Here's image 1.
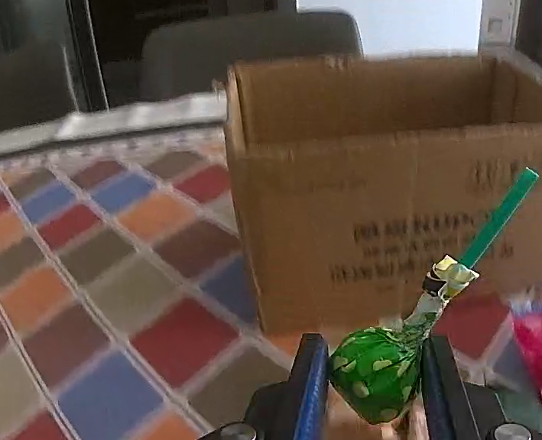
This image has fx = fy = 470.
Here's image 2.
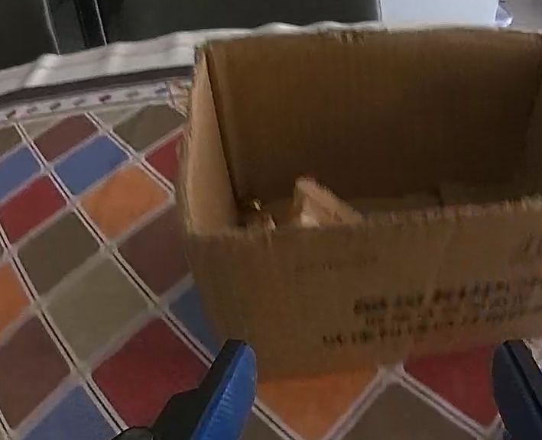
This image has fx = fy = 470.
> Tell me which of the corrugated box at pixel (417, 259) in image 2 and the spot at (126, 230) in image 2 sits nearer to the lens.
corrugated box at pixel (417, 259) in image 2
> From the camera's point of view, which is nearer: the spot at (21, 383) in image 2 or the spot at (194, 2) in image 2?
spot at (21, 383) in image 2
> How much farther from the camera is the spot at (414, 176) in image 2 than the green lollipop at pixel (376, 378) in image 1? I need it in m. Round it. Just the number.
0.23
